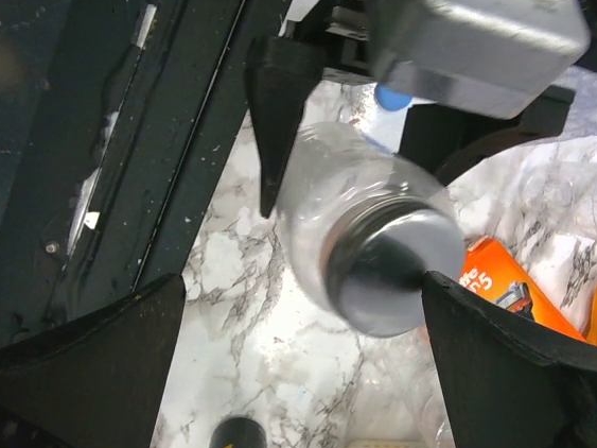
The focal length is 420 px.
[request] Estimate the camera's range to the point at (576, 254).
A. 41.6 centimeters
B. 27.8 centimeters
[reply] A
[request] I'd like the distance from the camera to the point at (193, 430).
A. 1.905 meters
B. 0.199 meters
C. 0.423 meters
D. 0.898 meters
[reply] C
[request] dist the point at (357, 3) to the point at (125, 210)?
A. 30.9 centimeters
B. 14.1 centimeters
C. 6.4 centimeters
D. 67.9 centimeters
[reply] A
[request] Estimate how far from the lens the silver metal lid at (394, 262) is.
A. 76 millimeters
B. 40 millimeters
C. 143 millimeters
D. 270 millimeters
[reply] C
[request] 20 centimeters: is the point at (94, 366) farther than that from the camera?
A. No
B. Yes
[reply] A
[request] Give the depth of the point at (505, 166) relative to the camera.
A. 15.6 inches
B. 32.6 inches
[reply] A
